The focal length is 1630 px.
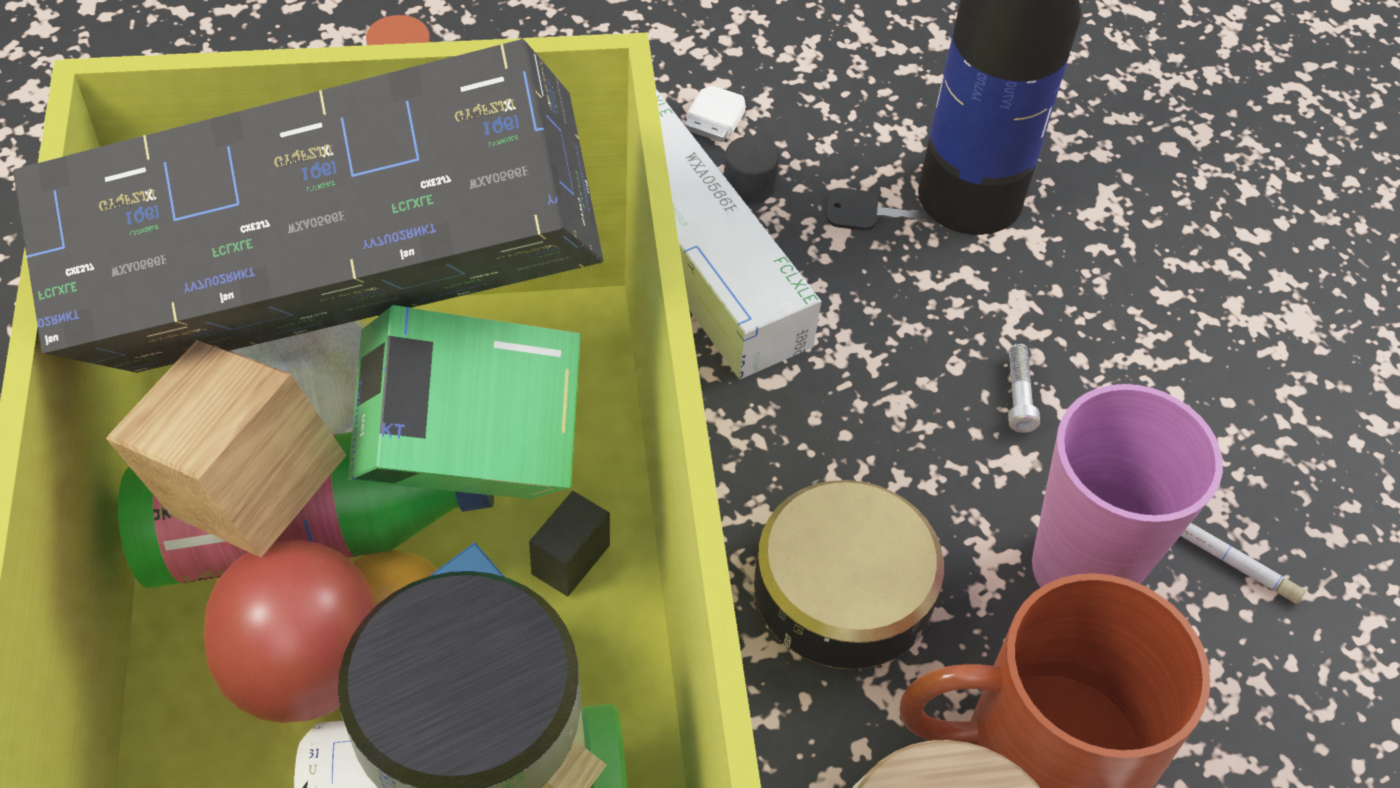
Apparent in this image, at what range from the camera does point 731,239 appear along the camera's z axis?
0.842 metres

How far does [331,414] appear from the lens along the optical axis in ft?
2.641

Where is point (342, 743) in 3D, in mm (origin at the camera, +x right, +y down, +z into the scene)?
(-139, 136, 633)

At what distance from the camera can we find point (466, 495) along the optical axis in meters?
0.697

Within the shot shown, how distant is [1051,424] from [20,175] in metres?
0.496

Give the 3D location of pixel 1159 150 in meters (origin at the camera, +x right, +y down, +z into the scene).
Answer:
(0.268, -0.142, 0.951)

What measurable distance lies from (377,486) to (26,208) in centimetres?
17.5

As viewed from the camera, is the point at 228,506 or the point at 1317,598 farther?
the point at 1317,598

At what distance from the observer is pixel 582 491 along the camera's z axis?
0.790 metres

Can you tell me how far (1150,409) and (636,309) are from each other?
0.812 ft

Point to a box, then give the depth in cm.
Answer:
(309, 212), 60.6 cm

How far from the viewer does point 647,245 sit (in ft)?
2.321

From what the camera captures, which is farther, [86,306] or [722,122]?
[722,122]

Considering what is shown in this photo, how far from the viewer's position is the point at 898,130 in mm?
950

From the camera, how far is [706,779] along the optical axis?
24.10 inches

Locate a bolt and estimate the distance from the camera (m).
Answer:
(1021, 392), 0.827 m

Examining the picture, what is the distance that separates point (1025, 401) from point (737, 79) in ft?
0.916

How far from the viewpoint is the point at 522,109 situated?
1.960 ft
